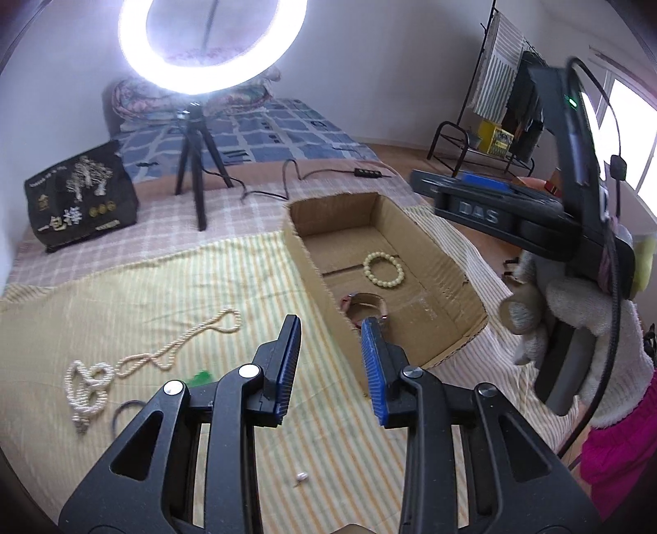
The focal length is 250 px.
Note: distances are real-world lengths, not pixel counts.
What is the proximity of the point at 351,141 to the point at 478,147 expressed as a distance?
1.485 meters

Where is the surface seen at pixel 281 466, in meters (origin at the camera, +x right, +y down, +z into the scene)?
(-0.043, 0.183, 0.165)

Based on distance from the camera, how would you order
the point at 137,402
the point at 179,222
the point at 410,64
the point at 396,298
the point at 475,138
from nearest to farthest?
the point at 137,402 < the point at 396,298 < the point at 179,222 < the point at 410,64 < the point at 475,138

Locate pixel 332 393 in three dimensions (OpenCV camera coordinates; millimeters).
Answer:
(3, 133, 226)

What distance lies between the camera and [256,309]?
0.280 meters

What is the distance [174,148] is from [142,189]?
0.260 m

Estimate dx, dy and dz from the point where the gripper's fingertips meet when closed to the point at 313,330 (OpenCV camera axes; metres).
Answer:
(-0.017, 0.044, 0.141)

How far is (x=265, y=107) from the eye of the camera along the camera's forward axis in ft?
3.511

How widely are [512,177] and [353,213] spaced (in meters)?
2.945

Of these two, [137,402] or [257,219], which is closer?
[137,402]

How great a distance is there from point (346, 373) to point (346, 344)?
0.116 ft

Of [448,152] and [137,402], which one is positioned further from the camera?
[448,152]

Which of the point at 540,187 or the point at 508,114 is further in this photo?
the point at 508,114

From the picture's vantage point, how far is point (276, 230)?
0.386 metres

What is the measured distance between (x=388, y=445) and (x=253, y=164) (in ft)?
1.882

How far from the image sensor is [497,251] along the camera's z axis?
108.3cm

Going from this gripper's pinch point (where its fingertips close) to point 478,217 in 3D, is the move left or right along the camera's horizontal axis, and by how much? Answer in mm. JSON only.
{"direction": "right", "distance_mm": 76}

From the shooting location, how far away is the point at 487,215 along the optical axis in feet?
0.348

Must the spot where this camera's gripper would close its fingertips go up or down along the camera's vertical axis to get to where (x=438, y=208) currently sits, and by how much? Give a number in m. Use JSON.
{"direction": "up", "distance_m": 0.063}

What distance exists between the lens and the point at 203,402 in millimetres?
65

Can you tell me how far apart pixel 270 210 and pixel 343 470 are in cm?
38.9

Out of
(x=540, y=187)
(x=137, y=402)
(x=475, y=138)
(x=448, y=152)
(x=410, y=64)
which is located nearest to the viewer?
(x=137, y=402)

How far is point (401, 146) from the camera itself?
1.928m

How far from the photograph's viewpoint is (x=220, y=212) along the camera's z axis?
39.5 centimetres

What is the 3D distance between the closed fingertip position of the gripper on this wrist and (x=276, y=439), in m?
0.147

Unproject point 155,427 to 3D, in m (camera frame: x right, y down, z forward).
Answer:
(-0.052, 0.050, 0.049)

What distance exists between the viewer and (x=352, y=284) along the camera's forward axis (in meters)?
0.326
